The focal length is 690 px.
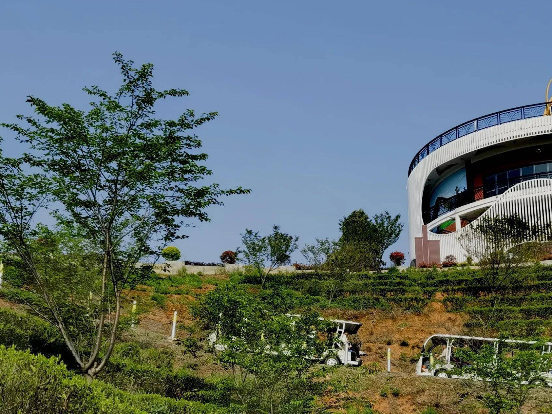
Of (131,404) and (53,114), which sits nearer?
(131,404)

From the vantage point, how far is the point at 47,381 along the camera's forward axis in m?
7.05

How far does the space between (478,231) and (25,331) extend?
98.9 ft

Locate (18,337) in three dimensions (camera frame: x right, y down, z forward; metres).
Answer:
(-5.08, 2.61, 14.27)

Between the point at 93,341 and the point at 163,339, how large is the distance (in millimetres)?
8989

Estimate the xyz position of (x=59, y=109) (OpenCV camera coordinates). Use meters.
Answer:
(-4.01, -1.81, 13.46)

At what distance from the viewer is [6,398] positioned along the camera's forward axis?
6595 millimetres

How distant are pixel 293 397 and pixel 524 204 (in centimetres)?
3068

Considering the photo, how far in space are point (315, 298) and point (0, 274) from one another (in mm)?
12418

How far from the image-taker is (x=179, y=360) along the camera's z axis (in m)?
22.2

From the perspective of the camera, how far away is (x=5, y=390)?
21.6ft

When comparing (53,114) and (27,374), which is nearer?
(27,374)

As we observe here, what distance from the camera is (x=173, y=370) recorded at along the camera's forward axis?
1873 cm

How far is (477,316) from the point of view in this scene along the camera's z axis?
30.2 m

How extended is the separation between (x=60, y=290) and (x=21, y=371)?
28.5 feet

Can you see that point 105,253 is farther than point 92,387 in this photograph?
Yes

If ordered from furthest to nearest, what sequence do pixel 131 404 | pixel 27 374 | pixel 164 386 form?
pixel 164 386
pixel 131 404
pixel 27 374

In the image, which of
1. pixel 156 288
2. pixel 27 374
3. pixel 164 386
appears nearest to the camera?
pixel 27 374

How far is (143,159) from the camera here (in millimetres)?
13892

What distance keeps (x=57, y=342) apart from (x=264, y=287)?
1750 cm

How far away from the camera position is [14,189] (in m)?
14.0

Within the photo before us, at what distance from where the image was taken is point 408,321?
3069 centimetres

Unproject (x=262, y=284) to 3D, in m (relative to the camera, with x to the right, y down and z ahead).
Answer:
(-0.66, 4.18, 37.08)
